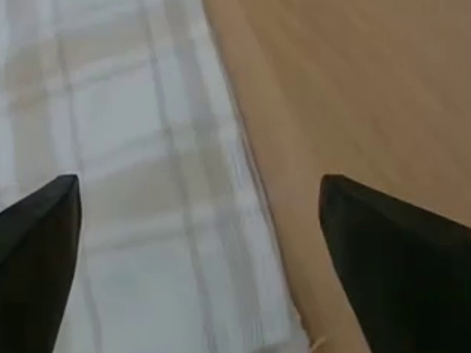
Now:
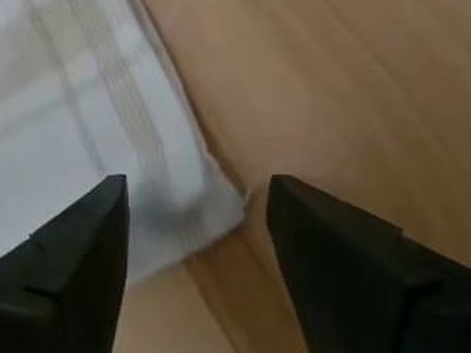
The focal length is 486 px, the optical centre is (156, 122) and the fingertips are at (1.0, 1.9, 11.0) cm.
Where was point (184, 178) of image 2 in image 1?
[271, 321]
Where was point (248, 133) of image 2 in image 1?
[326, 299]
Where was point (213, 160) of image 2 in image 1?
[296, 313]
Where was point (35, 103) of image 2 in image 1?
[159, 228]
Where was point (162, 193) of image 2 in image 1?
[253, 330]
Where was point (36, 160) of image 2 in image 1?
[151, 272]
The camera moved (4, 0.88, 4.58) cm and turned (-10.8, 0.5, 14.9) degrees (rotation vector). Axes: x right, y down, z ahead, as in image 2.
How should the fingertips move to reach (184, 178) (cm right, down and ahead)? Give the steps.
Match in image 1: (271, 321)
Lens distortion: small
Corrected for the turn = (271, 321) rotated by (10.8, -0.5, -14.9) degrees = (294, 188)
Disparity in x = 294 - 184 = 110 px
Pixels from centre = 294 - 156 = 138 px
Depth = (focal length * move right - pixels from centre * move ahead) / disparity = (486 * 4 - 138 * 4.58) / 110 = (1944 - 632.04) / 110 = 1311.96 / 110 = 11.9 cm
Right of the camera = (x - centre x) * depth / focal length = (184 - 156) * 11.9 / 486 = 0.7 cm
Down from the camera = (y - centre y) * depth / focal length = (178 - 122) * 11.9 / 486 = 1.4 cm
Offset = (right, down, depth) - fingertips = (0.7, 1.4, 11.9) - (1.0, 1.9, 11.0) = (-0.3, -0.5, 0.9) cm
Would closing now pinch that exact spot? maybe
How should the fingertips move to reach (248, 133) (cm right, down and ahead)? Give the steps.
Match in image 1: (326, 299)
Lens distortion: small
Corrected for the turn = (326, 299) rotated by (10.8, -0.5, -14.9) degrees = (341, 155)
Disparity in x = 341 - 248 = 93 px
Pixels from centre = 341 - 156 = 185 px
Depth = (focal length * move right - pixels from centre * move ahead) / disparity = (486 * 4 - 185 * 4.58) / 93 = (1944 - 847.3) / 93 = 1096.7 / 93 = 11.8 cm
Right of the camera = (x - centre x) * depth / focal length = (248 - 156) * 11.8 / 486 = 2.2 cm
Down from the camera = (y - centre y) * depth / focal length = (133 - 122) * 11.8 / 486 = 0.3 cm
Offset = (right, down, depth) - fingertips = (2.2, 0.3, 11.8) - (1.0, 1.9, 11.0) = (1.2, -1.6, 0.8) cm
Would closing now pinch that exact spot? maybe
